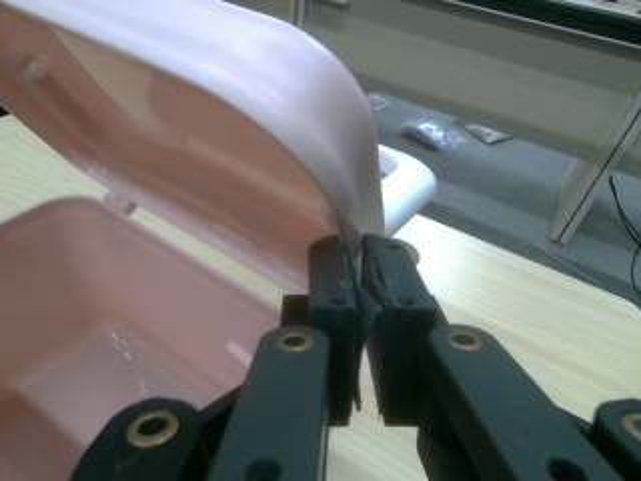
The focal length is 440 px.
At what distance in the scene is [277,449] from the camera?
4.9 centimetres

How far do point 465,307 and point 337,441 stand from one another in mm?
190

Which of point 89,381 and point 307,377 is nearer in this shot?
point 307,377

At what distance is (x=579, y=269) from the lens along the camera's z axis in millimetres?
1521

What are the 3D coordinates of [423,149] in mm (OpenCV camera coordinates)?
(479, -424, 2034)

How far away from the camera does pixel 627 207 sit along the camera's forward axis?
1.89m

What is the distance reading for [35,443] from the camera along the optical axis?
27.2 centimetres

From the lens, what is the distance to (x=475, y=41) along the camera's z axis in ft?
4.61

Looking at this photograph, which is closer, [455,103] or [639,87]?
[639,87]

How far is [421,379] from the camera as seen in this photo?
7.6cm

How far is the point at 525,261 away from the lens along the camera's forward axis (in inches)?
19.21

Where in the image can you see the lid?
(189, 129)

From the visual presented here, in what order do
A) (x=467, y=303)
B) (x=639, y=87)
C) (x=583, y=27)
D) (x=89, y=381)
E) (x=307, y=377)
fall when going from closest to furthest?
(x=307, y=377)
(x=89, y=381)
(x=467, y=303)
(x=583, y=27)
(x=639, y=87)

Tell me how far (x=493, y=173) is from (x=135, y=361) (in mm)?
1918

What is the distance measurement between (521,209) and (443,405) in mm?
1887

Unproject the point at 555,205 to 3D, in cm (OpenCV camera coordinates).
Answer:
(98.1, -14.7, 182.8)

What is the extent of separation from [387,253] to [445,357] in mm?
36

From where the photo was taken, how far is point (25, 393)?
0.965 feet
